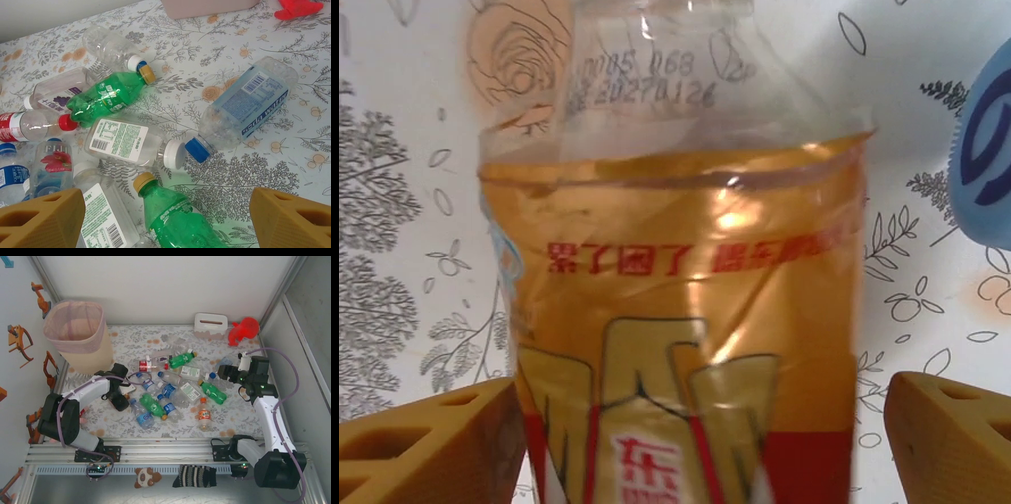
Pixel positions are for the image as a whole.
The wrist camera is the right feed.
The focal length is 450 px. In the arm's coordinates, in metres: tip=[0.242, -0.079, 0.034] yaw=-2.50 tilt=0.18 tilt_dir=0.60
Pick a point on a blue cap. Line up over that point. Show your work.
Blue cap: pixel (1010, 151)
Where the gripper would land: (725, 320)
Gap right in the image ≈ 0.043 m
Gap up in the image ≈ 0.054 m
Image right, in the arm's axes = (cos(yaw), sin(yaw)) = (cos(-2.50), sin(-2.50)) = (-0.801, -0.598)
Image up, in the arm's axes = (-sin(yaw), cos(yaw)) = (0.598, -0.801)
Move = gap right · image right + gap up · image up = 0.043 · (-0.801, -0.598) + 0.054 · (0.598, -0.801) = (-0.002, -0.069) m
New position = tip + move = (0.242, -0.079) + (-0.002, -0.069) = (0.240, -0.148) m
Length of the move = √((-0.002)² + (-0.069)²) = 0.069 m
Already lined up (within 0.02 m)? 0.069 ≥ 0.02, so no
